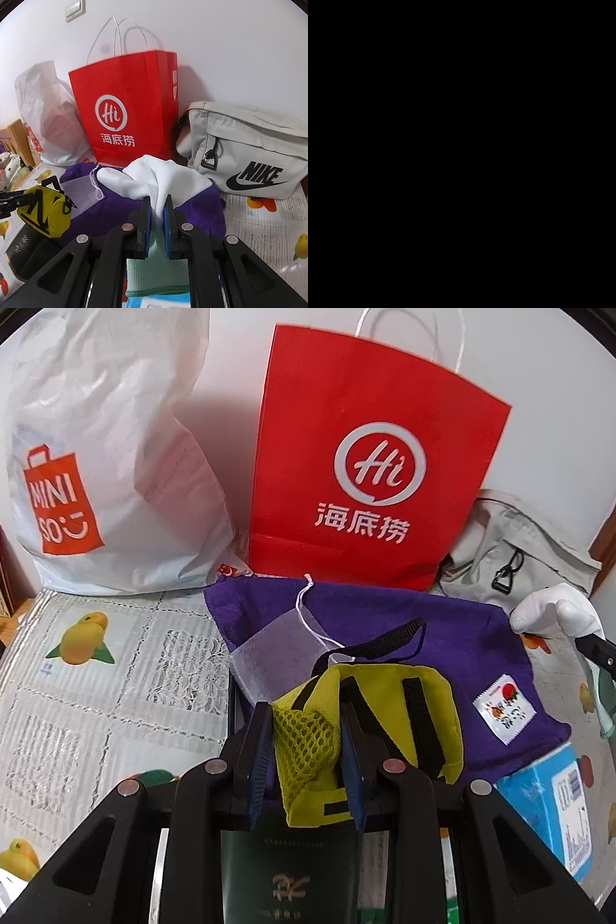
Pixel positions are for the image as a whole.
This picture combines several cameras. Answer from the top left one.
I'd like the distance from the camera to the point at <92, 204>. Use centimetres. ~28.8 centimetres
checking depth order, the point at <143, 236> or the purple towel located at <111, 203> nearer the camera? the point at <143, 236>
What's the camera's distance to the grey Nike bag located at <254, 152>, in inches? ~8.7 inches
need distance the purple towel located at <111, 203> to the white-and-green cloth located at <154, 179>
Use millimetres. ~207 millimetres
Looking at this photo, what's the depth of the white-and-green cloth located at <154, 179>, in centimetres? ~12.2 centimetres
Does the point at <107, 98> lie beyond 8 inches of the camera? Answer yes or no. yes
